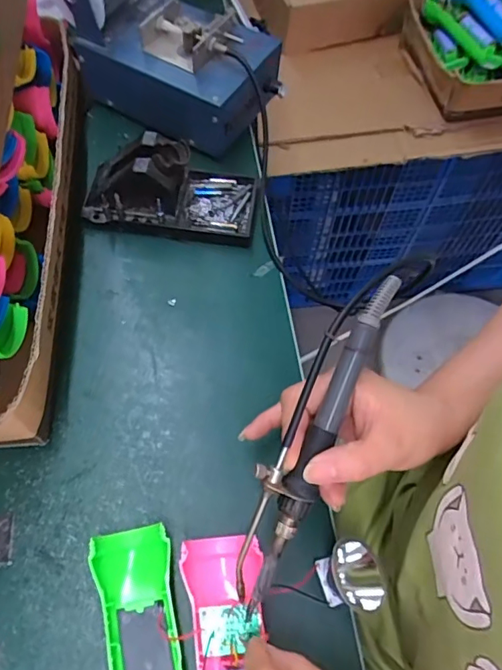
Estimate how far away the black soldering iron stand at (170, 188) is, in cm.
44.7
